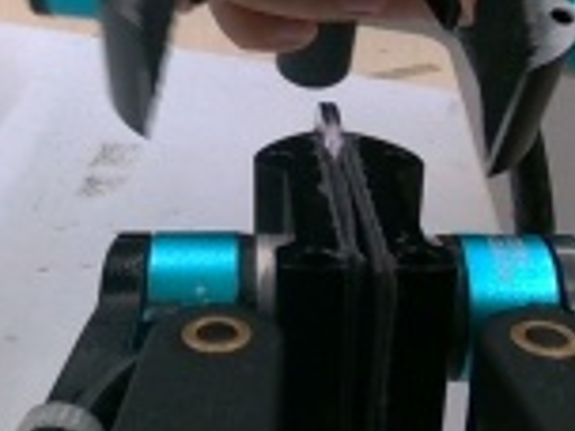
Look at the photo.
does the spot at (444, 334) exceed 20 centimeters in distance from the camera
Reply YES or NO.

NO.

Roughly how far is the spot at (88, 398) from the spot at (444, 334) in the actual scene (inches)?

Approximately 1.4 inches.

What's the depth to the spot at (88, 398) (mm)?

Approximately 68 millimeters.

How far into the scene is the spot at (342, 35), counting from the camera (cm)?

Approximately 24.4 centimeters.

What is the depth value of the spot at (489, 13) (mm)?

Approximately 148 millimeters.

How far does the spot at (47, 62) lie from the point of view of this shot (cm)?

Approximately 50.6 centimeters.

